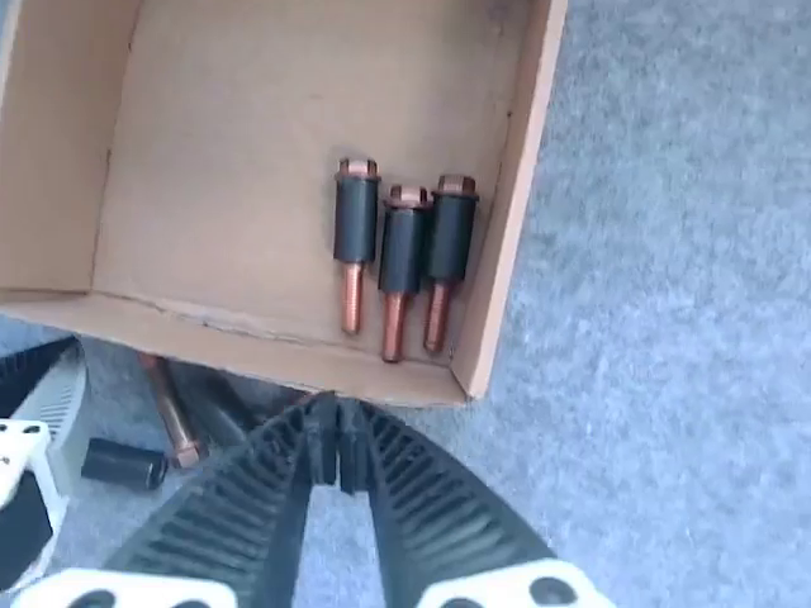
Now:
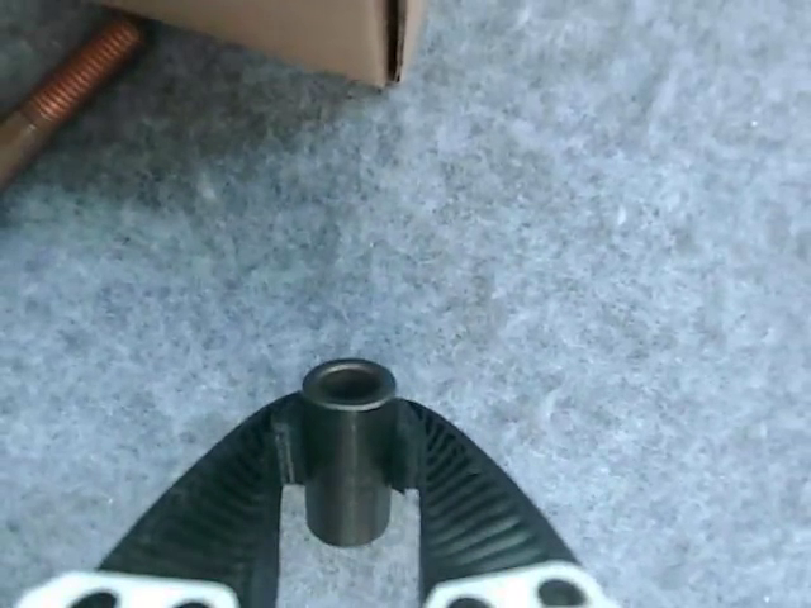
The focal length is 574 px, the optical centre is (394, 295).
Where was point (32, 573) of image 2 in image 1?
out of view
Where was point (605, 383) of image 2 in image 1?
[595, 514]
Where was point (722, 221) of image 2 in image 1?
[642, 424]
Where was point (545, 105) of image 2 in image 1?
[541, 376]
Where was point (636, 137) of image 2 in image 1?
[590, 387]
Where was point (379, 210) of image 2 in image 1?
[465, 433]
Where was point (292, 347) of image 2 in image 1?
hidden
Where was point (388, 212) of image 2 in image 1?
[470, 434]
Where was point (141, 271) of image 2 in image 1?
hidden
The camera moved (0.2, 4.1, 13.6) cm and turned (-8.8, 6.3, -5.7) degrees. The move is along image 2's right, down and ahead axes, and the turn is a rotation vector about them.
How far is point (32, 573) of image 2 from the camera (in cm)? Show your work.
Match in image 1: out of view, so can't triangulate
Depth ~ 13.8 cm
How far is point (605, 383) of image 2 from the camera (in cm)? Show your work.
Match in image 1: (595, 514)
Lens distortion: small
With the camera's turn undone = (595, 514) rotated by (8.8, -6.3, 5.7) degrees = (502, 427)
Parallax in x = 502 - 605 = -103 px
Pixels from centre = 502 - 394 = 108 px
Depth = (focal length * move right - pixels from centre * move ahead) / parallax = (574 * 0.2 - 108 * 13.6) / (-103) = (114.8 - 1468.8) / (-103) = -1354 / (-103) = 13.1 cm
